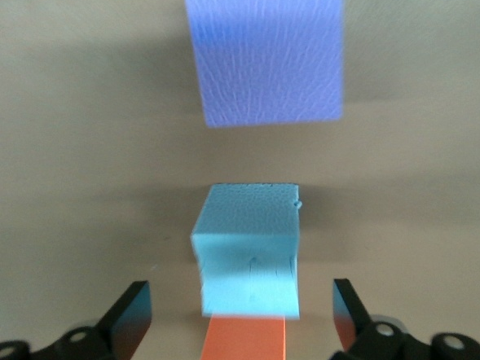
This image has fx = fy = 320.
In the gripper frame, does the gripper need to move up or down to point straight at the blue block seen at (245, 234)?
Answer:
up
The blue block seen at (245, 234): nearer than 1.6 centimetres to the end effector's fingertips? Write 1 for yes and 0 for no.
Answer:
0
